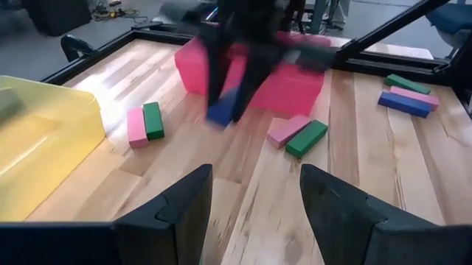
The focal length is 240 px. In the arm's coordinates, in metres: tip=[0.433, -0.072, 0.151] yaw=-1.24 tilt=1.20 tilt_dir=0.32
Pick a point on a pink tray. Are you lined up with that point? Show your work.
Pink tray: at (287, 81)
Where the gripper would land if lowered straight down: below the image
Offset right in the image ≈ 0.065 m
Offset up in the image ≈ 0.251 m
Image right, in the arm's axes = (cos(yaw), sin(yaw)) = (cos(-1.24), sin(-1.24)) = (0.325, -0.946)
Image up, in the arm's axes = (-sin(yaw), cos(yaw)) = (0.946, 0.325)
Move = offset right × image right + offset up × image up = 0.065 × (0.325, -0.946) + 0.251 × (0.946, 0.325) = (0.259, 0.020) m
Target = tip + move = (0.433, -0.072) + (0.259, 0.020) = (0.692, -0.052) m
Distance to move = √(0.259² + 0.020²) = 0.260 m
Lined up (within 0.02 m)? 0.260 ≥ 0.02, so no
